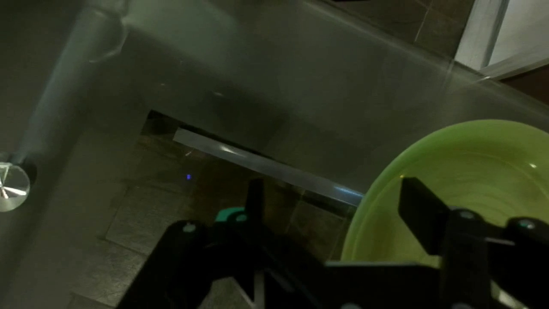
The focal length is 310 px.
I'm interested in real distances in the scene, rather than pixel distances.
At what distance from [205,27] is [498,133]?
0.588 ft

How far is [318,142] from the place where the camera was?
18.8 cm

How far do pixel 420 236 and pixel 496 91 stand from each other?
0.129 metres

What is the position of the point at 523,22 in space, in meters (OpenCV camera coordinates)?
(0.711, -0.387, 0.907)

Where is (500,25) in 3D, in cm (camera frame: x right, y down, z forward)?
(70.8, -41.6, 99.6)

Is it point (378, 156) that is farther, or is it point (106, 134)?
point (378, 156)

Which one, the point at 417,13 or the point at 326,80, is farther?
the point at 417,13

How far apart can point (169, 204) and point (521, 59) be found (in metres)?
0.952

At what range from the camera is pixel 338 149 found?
0.190m

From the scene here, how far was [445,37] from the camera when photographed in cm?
104.1

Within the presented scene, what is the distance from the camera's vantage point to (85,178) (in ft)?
0.551

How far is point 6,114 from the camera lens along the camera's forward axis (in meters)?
0.162

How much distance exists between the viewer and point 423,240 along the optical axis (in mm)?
139

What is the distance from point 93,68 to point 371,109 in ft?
0.525

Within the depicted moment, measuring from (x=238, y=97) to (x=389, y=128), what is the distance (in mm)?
94

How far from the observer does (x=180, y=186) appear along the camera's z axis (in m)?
0.910

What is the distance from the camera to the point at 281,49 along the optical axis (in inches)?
7.35

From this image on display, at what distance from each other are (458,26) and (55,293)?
1.246 meters

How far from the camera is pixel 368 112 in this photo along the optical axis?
19.4 cm

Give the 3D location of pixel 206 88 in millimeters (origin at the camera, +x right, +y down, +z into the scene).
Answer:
(-40, -39, 179)

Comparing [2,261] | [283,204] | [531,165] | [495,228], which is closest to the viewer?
[495,228]

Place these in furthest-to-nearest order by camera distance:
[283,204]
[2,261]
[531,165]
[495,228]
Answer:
[283,204], [531,165], [2,261], [495,228]

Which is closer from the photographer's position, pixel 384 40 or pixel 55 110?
pixel 55 110
